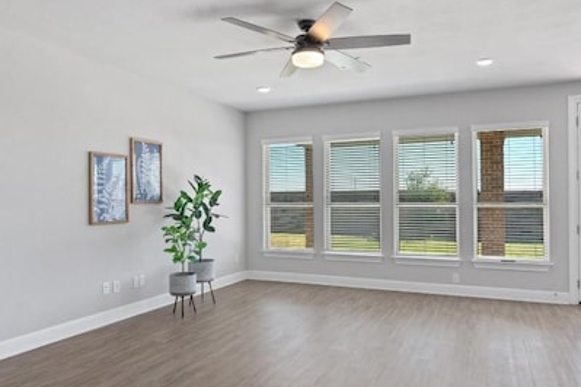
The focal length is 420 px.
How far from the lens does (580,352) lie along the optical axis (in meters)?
3.58

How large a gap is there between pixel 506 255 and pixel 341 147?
2.84 metres

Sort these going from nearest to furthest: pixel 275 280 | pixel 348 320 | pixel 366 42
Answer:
pixel 366 42, pixel 348 320, pixel 275 280

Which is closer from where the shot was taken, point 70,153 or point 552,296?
point 70,153

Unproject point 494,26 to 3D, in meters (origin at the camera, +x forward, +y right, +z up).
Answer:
(3.65, 1.76, 1.43)

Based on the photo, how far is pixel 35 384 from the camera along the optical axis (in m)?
3.15

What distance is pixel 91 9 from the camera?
341cm

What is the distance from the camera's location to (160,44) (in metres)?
4.15

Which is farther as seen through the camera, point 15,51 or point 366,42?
point 15,51

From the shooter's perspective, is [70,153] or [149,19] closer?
[149,19]

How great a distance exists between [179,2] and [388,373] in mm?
3253

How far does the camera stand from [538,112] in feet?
18.0

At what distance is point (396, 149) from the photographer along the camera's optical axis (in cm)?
632

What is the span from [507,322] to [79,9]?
5.04 meters

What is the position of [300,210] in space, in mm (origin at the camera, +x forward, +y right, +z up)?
(6969, 180, -286)

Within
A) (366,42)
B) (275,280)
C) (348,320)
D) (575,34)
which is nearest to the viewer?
(366,42)

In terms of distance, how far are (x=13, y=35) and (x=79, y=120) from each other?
914 mm

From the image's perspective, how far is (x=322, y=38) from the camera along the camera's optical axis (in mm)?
3183

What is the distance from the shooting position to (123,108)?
16.3 feet

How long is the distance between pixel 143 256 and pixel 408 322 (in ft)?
10.5

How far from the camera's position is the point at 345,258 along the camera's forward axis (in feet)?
21.5

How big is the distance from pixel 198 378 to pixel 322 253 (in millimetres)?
3764

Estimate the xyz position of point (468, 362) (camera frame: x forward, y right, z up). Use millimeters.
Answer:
(3395, 1466, -1398)
